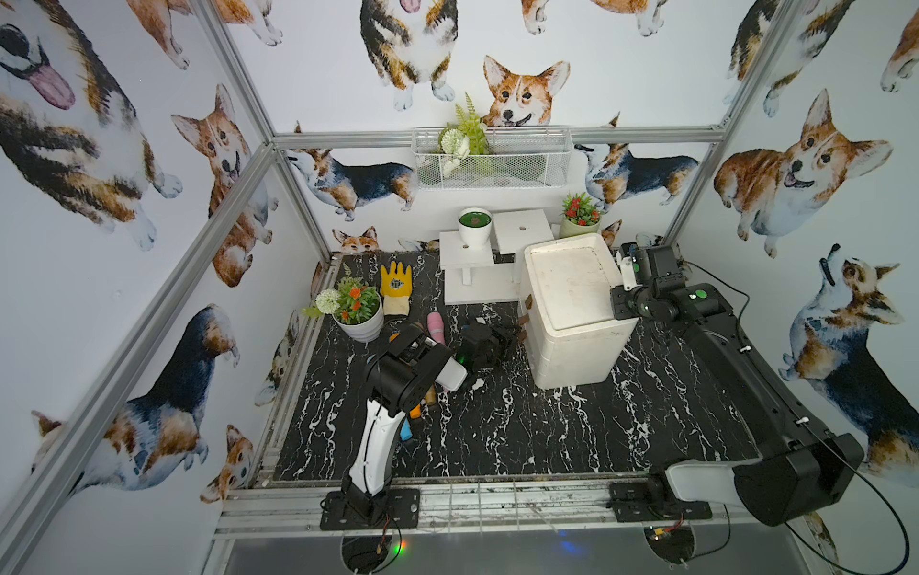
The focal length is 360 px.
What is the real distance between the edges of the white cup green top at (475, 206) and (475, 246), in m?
0.116
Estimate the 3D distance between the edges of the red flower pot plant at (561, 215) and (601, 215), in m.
0.107
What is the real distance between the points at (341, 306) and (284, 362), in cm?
25.8
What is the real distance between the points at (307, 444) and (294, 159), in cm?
75.2
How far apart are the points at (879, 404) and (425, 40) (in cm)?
113.4
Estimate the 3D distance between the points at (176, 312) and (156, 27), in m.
0.497
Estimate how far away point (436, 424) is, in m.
0.872
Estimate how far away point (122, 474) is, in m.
0.543
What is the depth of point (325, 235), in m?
1.206
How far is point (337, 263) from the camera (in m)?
1.242
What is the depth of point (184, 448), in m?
0.658
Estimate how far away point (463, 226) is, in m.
0.968
